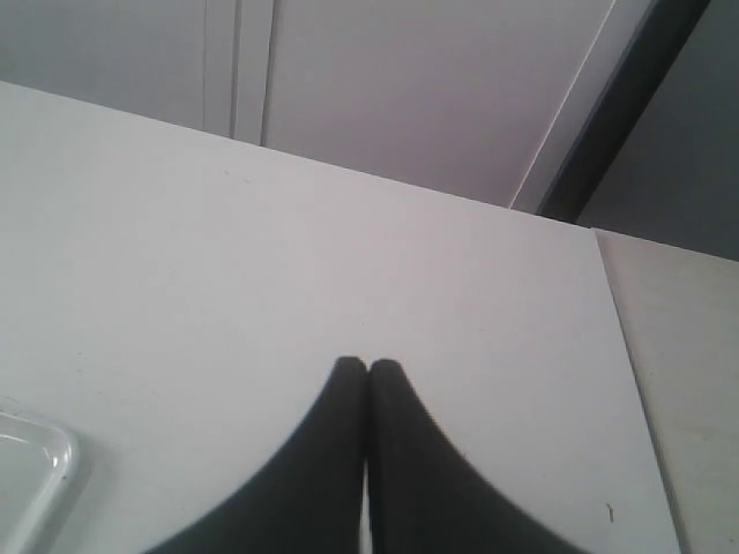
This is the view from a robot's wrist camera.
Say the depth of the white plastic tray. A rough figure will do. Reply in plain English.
The distance between the lens and the white plastic tray is 38cm.
